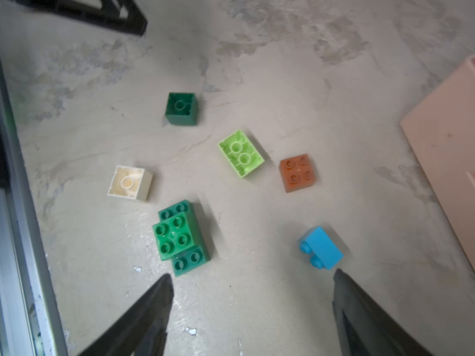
The vertical direction in the picture that takes the lime brick located at (241, 153) to the light blue brick located at (322, 248) is down.
The side of the image the light blue brick located at (322, 248) must move toward to reach the lime brick located at (241, 153) is the left.
